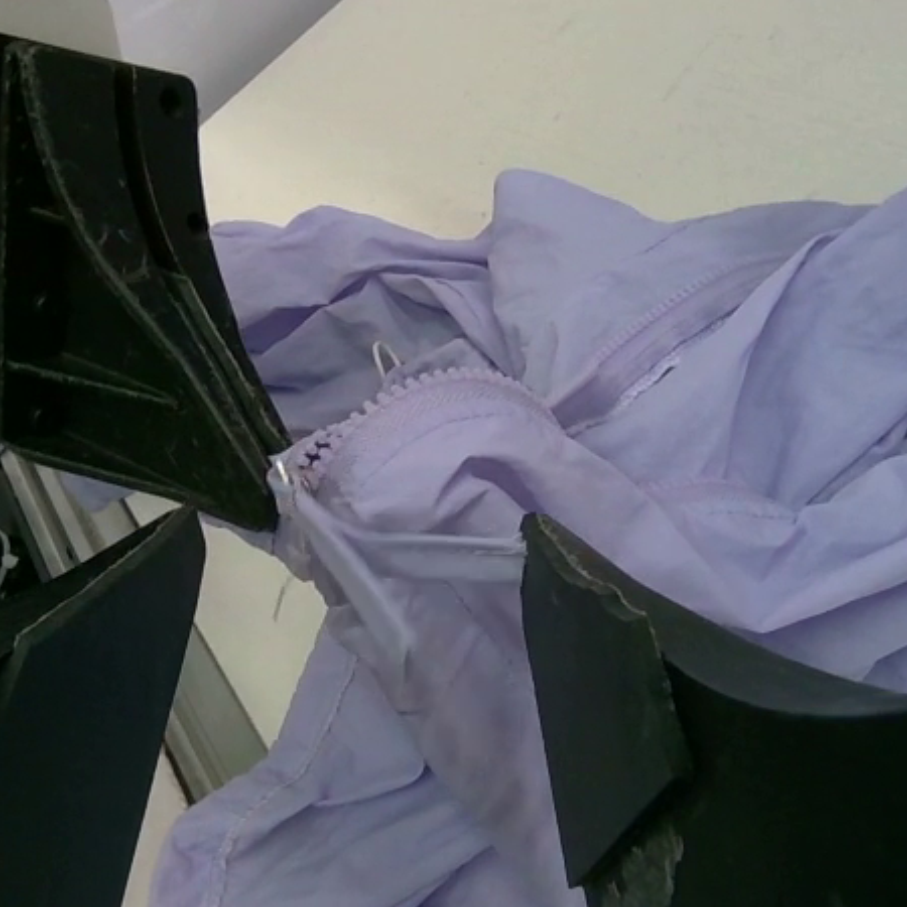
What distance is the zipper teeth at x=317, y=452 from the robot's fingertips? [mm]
27 mm in a straight line.
